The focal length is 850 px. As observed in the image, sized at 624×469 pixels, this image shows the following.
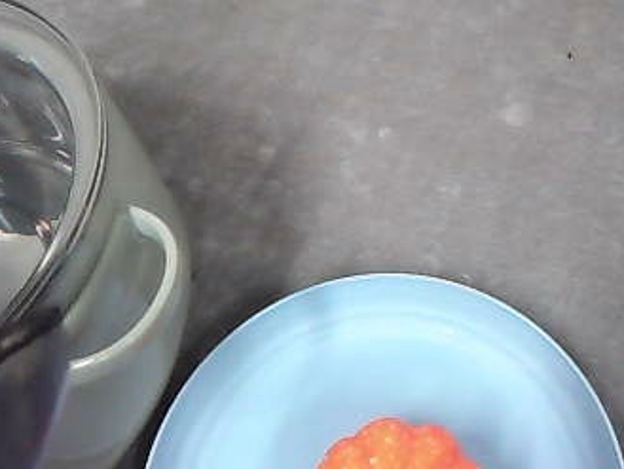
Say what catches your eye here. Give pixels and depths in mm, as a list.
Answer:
- plate (260, 431): 402 mm

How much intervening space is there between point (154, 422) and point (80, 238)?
13.3 cm

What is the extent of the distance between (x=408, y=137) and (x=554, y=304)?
130 mm

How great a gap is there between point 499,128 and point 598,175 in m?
0.06

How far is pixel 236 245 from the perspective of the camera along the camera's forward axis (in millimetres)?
462

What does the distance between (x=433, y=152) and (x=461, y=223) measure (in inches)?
1.96

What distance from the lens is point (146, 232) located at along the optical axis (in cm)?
33.7

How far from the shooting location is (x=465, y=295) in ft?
1.30

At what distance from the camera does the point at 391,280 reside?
1.338 ft

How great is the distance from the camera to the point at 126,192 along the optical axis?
0.34 metres

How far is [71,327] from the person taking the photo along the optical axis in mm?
313

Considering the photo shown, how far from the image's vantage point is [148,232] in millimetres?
336

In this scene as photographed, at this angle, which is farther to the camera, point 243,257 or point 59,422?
point 243,257

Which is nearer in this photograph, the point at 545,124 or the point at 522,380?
the point at 522,380

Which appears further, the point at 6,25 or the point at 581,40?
the point at 581,40

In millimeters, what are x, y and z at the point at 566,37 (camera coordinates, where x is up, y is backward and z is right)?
(120, -504, 154)

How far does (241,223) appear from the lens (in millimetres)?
470

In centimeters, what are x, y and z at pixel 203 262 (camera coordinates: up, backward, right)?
(-1.5, -45.9, -5.7)
